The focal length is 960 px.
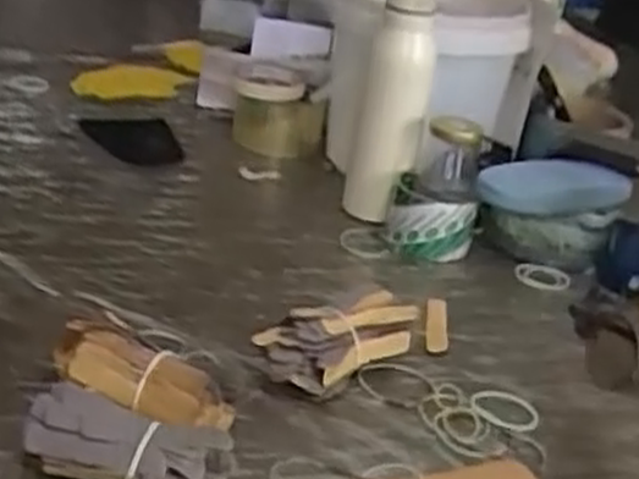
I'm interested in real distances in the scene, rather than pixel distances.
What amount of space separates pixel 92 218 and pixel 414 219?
30.0 cm

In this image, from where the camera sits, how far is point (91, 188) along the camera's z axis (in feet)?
3.138

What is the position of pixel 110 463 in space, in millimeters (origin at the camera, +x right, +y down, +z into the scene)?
(-119, 128, 544)

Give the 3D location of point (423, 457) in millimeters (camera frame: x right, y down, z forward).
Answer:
(68, 143, 635)

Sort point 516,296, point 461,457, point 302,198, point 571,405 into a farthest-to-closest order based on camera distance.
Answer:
point 302,198 > point 516,296 > point 571,405 > point 461,457

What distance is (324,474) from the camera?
0.602 meters

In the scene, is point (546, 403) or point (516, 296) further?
point (516, 296)

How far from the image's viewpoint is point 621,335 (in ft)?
2.017

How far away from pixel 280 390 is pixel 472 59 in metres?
0.459

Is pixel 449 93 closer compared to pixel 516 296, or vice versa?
pixel 516 296

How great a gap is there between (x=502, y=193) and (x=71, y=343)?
0.432 meters

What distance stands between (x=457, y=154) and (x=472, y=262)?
10.5 cm

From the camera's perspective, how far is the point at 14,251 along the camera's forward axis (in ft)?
2.638

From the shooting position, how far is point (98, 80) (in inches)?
48.90

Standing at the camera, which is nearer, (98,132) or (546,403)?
(546,403)

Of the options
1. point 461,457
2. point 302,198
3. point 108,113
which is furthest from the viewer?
point 108,113

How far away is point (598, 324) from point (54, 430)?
35.2 centimetres

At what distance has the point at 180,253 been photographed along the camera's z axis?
852 millimetres

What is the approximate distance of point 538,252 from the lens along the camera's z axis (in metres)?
0.930

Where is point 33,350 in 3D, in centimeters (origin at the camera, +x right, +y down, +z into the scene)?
(-20.3, 7.8, 67.4)

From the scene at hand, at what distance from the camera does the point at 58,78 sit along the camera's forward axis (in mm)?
1235

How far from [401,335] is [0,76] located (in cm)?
70.5

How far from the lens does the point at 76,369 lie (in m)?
0.598
